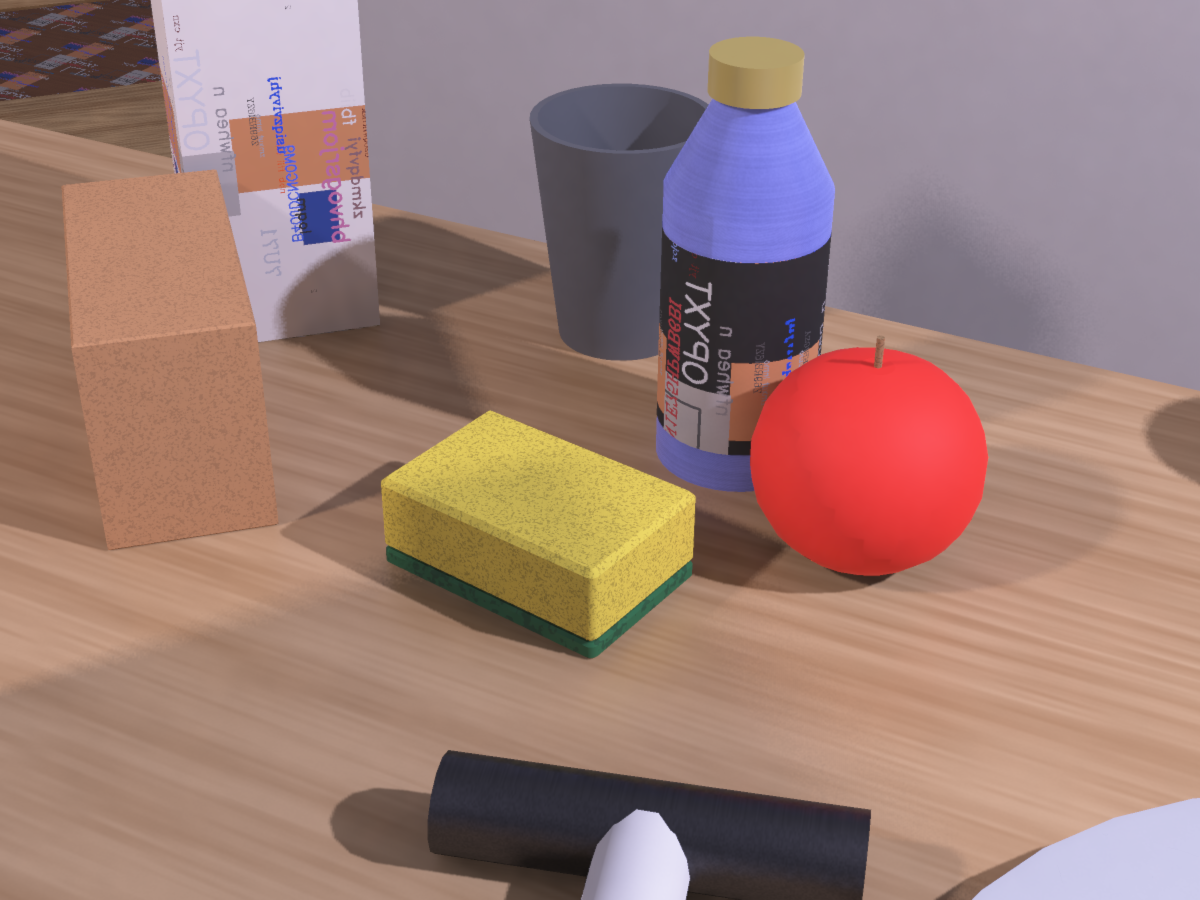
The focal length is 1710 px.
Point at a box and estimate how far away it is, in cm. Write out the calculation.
Location: (166, 359)
Opposite edges: (75, 369), (257, 341)
Apparent span = √((257 − 75)² + (369 − 341)²) = 184 px
Actual span ≈ 5.6 cm
Depth = focal length × actual span ÷ apparent span = 1710 × 5.6 ÷ 184 = 52.0 cm
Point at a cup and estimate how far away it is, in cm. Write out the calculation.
Location: (608, 208)
Opposite edges: (570, 347), (624, 84)
Apparent span = √((624 − 570)² + (347 − 84)²) = 268 px
Actual span ≈ 10.6 cm
Depth = focal length × actual span ÷ apparent span = 1710 × 10.6 ÷ 268 = 67.6 cm
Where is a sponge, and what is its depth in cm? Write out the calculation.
Location: (540, 531)
Opposite edges: (391, 473), (675, 589)
Apparent span = √((675 − 391)² + (589 − 473)²) = 307 px
Actual span ≈ 9.7 cm
Depth = focal length × actual span ÷ apparent span = 1710 × 9.7 ÷ 307 = 54.0 cm
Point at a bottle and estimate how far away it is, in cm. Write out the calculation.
Location: (739, 262)
Opposite edges: (738, 491), (754, 37)
Apparent span = √((754 − 738)² + (491 − 37)²) = 454 px
Actual span ≈ 15.4 cm
Depth = focal length × actual span ÷ apparent span = 1710 × 15.4 ÷ 454 = 58.0 cm
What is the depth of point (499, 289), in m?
0.722
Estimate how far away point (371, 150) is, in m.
1.162
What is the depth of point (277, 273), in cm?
66.7
